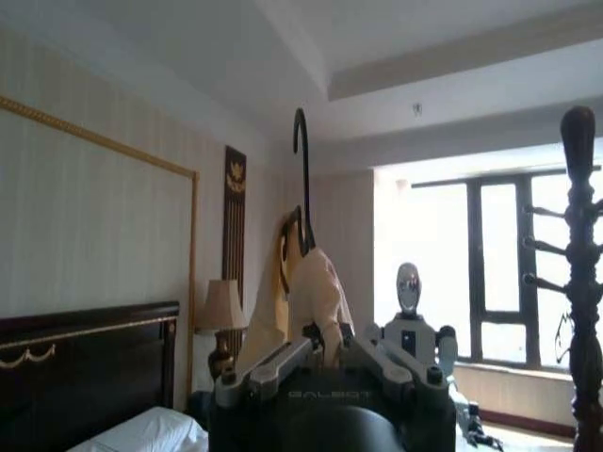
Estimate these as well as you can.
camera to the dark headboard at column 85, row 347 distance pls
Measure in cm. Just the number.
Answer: 174.2
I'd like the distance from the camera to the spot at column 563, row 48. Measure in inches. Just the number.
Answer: 79.9
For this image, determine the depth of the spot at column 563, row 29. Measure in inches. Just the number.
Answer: 78.5
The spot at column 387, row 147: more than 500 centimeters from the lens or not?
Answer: No
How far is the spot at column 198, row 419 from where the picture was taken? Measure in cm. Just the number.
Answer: 217.3
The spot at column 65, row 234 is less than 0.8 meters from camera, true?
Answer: No
